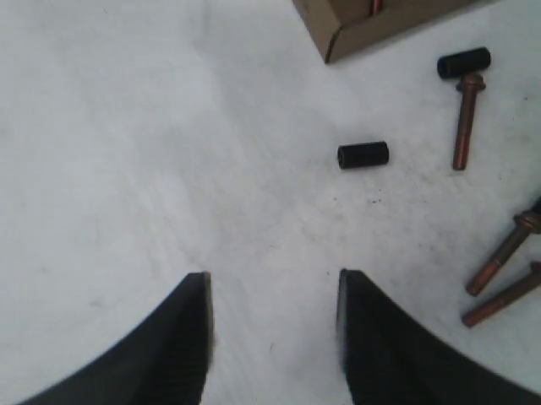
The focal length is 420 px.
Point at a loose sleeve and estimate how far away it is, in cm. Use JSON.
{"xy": [363, 154], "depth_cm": 30.1}
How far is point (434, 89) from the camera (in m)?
0.32
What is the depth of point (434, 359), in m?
0.07
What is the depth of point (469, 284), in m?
0.30
